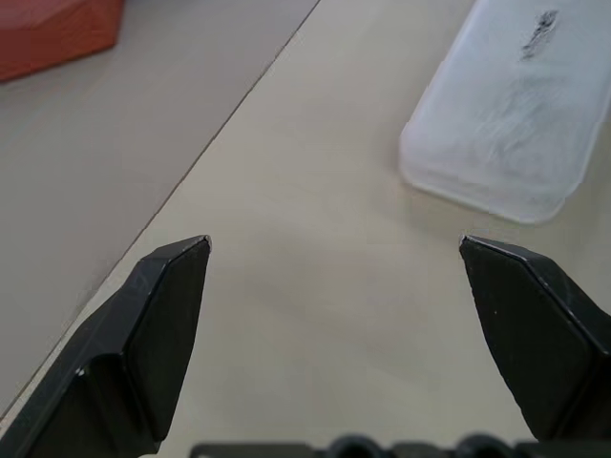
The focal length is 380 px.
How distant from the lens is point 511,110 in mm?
189

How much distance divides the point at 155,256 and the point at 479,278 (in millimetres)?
77

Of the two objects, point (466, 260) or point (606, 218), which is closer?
point (466, 260)

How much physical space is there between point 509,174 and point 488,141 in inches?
0.76

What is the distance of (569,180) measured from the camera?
0.587ft

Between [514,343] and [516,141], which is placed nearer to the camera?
[514,343]

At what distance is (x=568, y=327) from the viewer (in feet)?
0.21

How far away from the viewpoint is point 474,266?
0.10 meters

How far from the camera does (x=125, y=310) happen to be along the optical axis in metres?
0.06

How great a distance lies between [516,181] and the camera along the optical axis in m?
0.19

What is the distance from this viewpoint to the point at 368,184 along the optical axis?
8.53 inches

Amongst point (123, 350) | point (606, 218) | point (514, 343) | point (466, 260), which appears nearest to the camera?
point (123, 350)

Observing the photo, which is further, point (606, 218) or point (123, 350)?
point (606, 218)

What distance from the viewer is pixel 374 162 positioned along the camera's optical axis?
221mm

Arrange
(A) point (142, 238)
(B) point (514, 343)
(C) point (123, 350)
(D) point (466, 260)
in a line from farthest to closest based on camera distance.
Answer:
(A) point (142, 238) → (D) point (466, 260) → (B) point (514, 343) → (C) point (123, 350)

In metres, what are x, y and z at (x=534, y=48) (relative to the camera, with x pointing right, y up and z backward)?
(0.122, 0.097, -0.198)

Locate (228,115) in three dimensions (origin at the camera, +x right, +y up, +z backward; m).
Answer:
(-0.055, 0.084, -0.277)

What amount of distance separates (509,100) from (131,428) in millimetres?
211

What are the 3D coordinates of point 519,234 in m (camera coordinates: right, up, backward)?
(0.105, -0.002, -0.183)

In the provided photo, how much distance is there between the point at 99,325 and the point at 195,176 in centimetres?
20.5

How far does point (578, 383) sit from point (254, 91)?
26.9 centimetres

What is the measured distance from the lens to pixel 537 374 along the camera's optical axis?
2.79 inches
